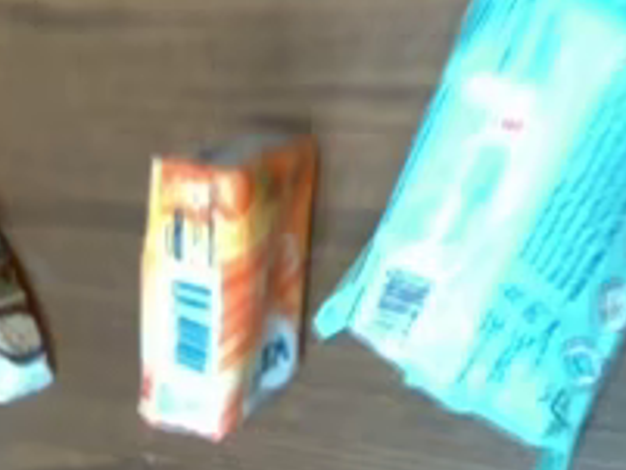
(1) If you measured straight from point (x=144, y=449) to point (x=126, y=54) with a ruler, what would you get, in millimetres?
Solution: 133
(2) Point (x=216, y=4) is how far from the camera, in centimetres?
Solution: 29.0
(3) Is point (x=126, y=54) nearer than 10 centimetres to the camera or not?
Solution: no
